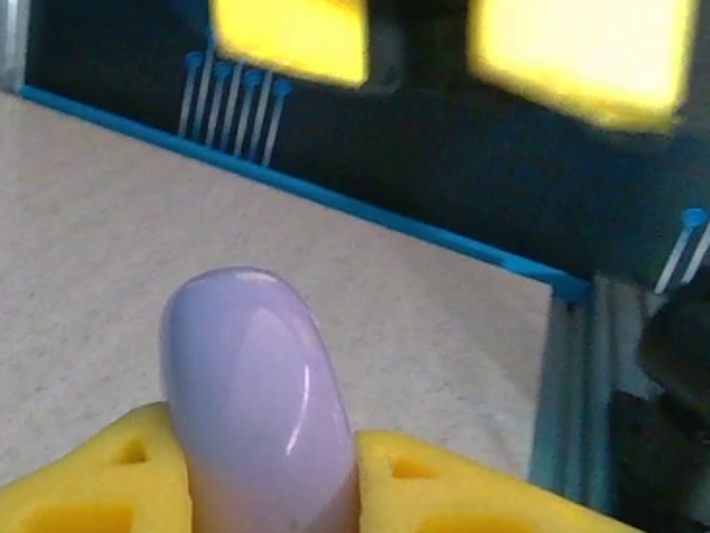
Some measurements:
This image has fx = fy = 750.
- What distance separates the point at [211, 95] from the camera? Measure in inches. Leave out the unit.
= 32.1
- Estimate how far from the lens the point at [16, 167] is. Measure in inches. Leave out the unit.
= 26.9
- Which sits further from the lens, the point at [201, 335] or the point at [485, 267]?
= point at [485, 267]
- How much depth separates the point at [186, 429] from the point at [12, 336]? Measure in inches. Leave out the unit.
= 15.7
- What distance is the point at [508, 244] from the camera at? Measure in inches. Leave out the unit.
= 31.5
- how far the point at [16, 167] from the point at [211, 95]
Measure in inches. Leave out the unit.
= 9.1
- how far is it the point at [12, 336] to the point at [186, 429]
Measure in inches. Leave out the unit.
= 17.7
